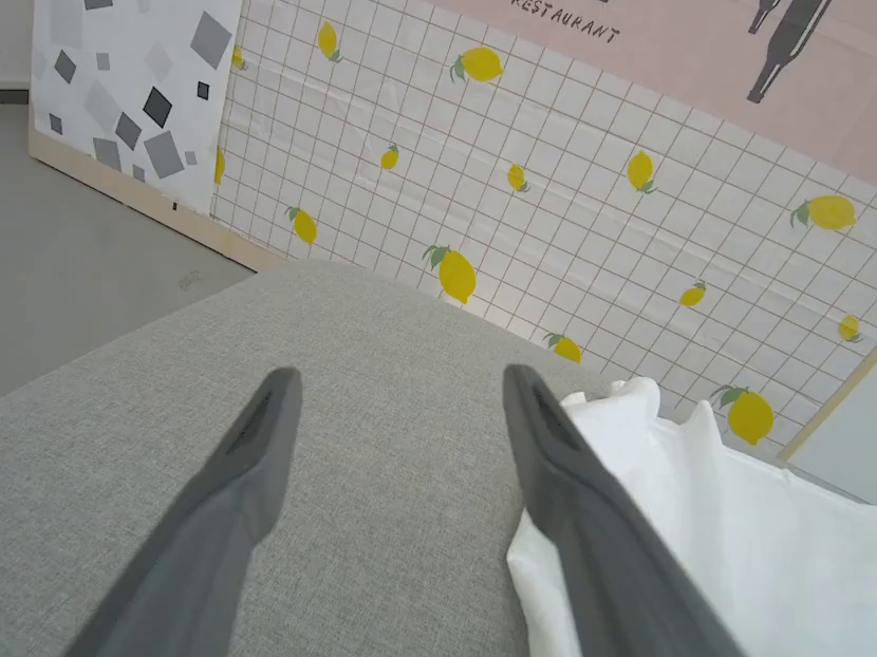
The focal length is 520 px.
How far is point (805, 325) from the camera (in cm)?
85.0
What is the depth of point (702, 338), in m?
0.920
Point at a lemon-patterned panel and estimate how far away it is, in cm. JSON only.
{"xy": [612, 196], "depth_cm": 88.7}
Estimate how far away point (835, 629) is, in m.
0.285
